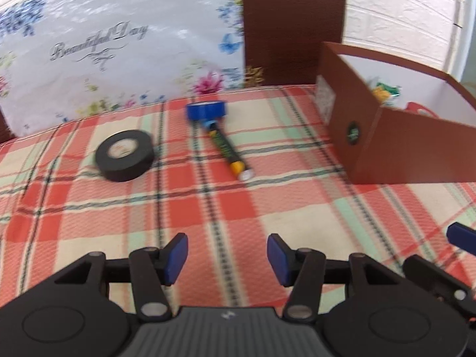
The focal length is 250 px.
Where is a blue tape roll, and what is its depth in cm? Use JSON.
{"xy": [205, 111], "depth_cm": 28.9}
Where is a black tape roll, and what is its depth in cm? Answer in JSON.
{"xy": [124, 155], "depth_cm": 24.7}
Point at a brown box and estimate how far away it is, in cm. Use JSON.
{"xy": [397, 146], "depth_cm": 19.3}
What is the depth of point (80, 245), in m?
0.185
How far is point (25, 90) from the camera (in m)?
0.293
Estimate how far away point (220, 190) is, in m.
0.232
